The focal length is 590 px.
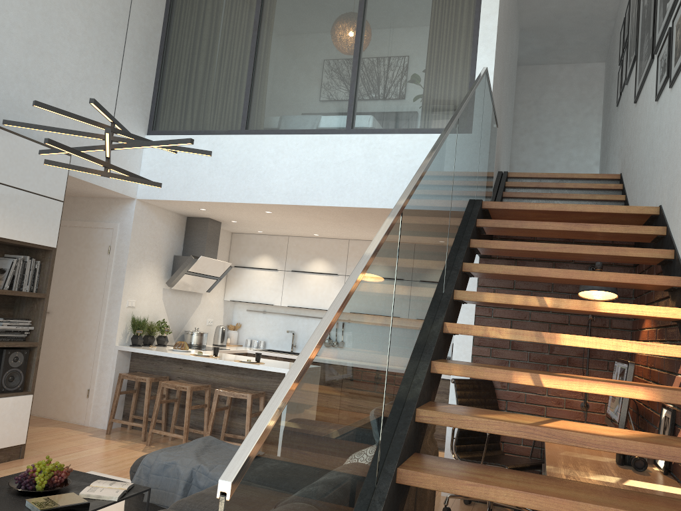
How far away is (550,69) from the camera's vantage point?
359 inches

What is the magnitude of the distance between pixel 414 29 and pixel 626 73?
2210 mm

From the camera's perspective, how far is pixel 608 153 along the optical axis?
7.48m

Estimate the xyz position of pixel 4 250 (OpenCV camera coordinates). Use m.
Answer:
(-2.72, -0.04, 4.78)

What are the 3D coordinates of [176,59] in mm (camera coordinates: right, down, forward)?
(-1782, -2130, 6413)

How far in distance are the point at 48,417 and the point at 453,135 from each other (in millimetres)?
5431

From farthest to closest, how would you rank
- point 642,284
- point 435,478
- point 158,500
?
point 158,500
point 642,284
point 435,478

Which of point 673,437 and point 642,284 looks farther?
point 642,284

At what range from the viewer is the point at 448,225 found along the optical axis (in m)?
3.02

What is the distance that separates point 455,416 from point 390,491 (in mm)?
420

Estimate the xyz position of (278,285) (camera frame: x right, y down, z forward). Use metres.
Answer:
(-0.83, 0.40, 7.89)

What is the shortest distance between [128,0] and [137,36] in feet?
1.12

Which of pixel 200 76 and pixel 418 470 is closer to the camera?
pixel 418 470

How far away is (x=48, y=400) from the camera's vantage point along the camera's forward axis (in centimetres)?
628

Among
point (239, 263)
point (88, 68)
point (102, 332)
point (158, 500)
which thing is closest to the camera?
point (158, 500)

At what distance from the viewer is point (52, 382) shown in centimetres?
629

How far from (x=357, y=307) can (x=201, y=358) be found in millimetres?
4461

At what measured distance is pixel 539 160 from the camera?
899cm

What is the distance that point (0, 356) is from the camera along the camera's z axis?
4.54 m

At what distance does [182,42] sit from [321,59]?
168 centimetres

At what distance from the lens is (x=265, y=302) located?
26.0 ft

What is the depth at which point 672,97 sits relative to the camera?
3573mm

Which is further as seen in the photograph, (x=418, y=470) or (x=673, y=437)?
(x=673, y=437)
